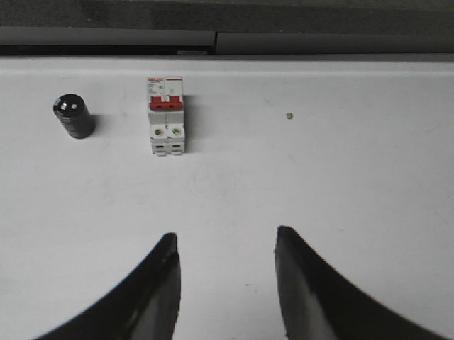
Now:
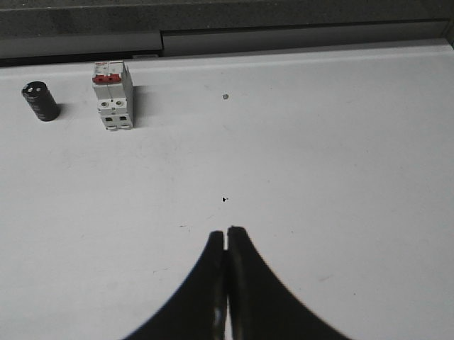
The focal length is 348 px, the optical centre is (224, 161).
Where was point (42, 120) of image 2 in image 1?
[74, 137]
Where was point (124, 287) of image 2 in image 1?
out of view
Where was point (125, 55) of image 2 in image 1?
[168, 50]
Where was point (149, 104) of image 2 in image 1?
[201, 122]
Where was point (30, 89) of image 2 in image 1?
[64, 106]
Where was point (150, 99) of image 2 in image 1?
[203, 115]
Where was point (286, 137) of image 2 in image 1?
[362, 177]
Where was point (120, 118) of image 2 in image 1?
[173, 146]
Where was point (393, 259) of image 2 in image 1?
out of view
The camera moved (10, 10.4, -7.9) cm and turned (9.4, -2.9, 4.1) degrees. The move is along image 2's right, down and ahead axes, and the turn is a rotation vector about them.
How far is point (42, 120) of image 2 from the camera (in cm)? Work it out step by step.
Same point in image 1: (74, 137)
Lens distortion: small
Without the rotation = (74, 137) rotated by (-9.4, 2.9, -4.1) degrees = (95, 204)
Disparity in y = 204 - 120 = 84 px
Pixels from centre = 204 - 161 = 43 px
Depth = (focal length · move down - pixels from centre · move ahead) / disparity = (348 · 10.4 - 43 · (-7.9)) / 84 = (3619.2 - (-339.7)) / 84 = 3958.9 / 84 = 47.1 cm
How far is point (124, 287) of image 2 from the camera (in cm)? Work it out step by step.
Same point in image 1: out of view, so can't triangulate
Depth by eye ≈ 35.7 cm
